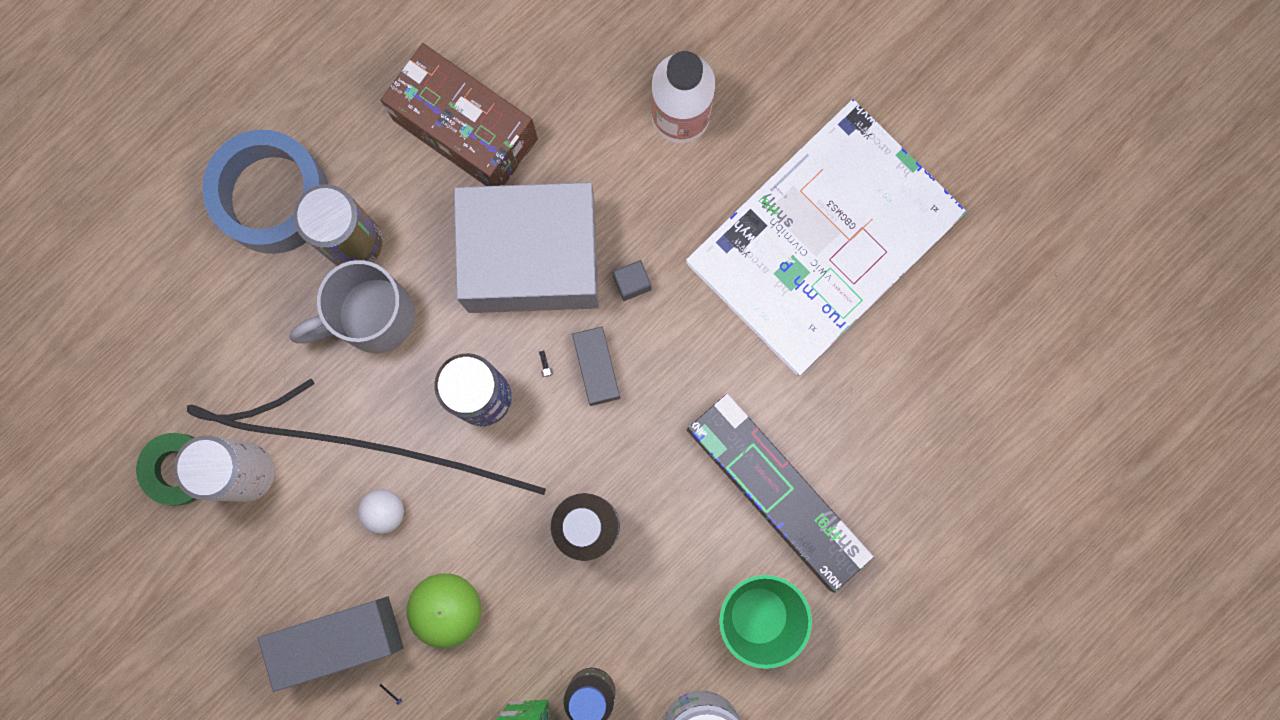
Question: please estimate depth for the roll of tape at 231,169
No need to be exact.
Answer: Around 5 feet.

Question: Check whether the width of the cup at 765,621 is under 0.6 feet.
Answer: Yes.

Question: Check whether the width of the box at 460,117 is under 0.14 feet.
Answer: No.

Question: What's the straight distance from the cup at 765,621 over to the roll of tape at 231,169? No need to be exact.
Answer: The distance is about 2 feet.

